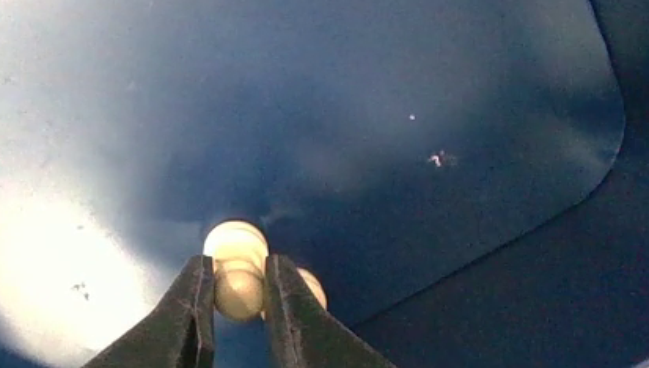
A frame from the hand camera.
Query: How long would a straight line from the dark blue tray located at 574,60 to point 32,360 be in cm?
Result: about 15.1 cm
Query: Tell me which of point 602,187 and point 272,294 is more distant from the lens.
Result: point 602,187
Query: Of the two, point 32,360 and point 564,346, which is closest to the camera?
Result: point 564,346
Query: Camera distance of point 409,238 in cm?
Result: about 17.4 cm
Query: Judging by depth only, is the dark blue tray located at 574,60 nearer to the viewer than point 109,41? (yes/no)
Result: no
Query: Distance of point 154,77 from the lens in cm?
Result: about 14.8 cm
